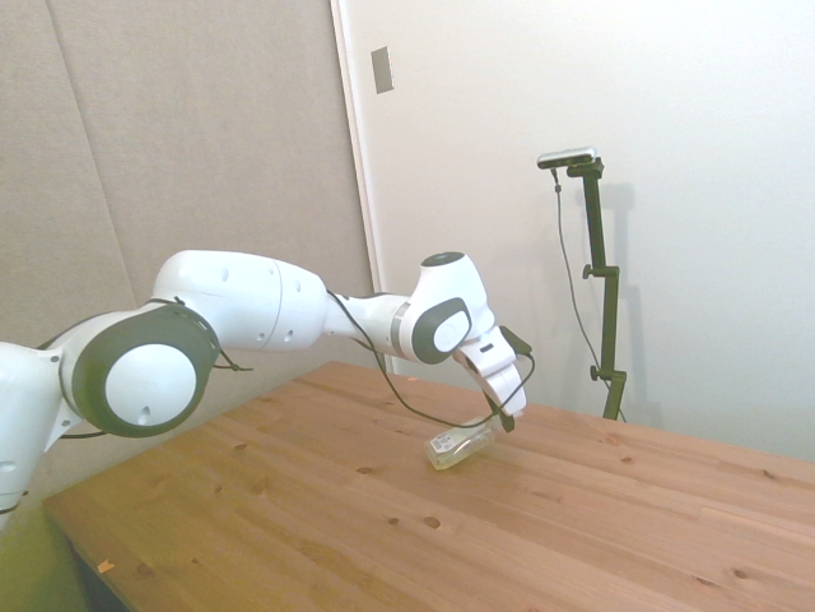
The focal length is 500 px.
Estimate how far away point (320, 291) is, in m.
0.578
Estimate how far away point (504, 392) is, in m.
0.756
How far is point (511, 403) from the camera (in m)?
0.763
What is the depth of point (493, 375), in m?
0.760
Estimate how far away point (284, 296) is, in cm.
54.2
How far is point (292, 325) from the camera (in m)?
0.551
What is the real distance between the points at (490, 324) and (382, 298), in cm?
17.3
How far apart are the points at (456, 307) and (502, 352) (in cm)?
10.8
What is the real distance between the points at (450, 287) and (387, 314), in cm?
10.1
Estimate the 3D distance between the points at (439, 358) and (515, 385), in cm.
13.2
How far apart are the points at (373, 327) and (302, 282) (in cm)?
22.1
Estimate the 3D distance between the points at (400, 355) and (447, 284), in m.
0.124
